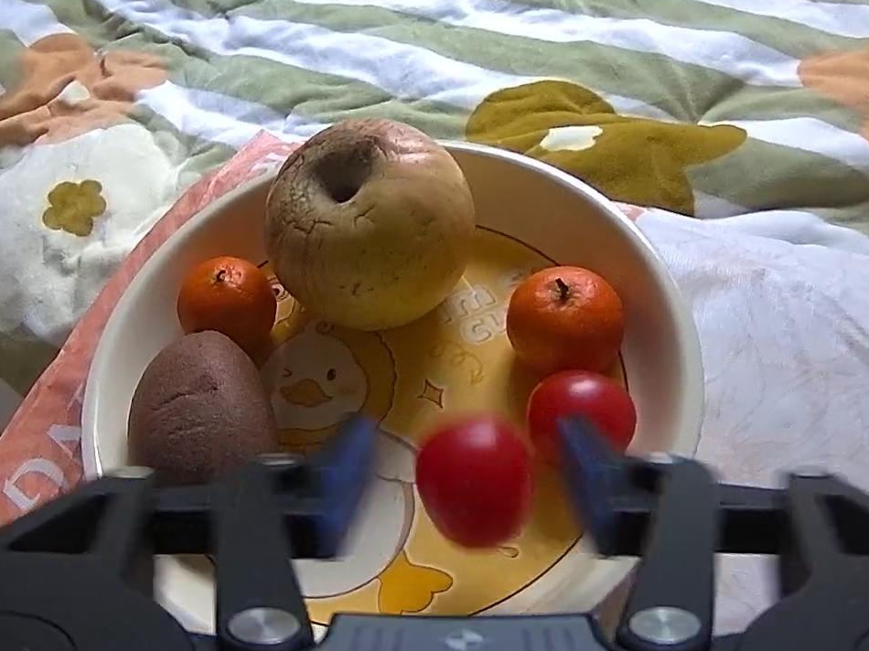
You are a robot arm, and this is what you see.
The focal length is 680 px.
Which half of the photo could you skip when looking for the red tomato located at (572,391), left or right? left
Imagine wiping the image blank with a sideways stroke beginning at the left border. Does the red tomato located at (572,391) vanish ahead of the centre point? no
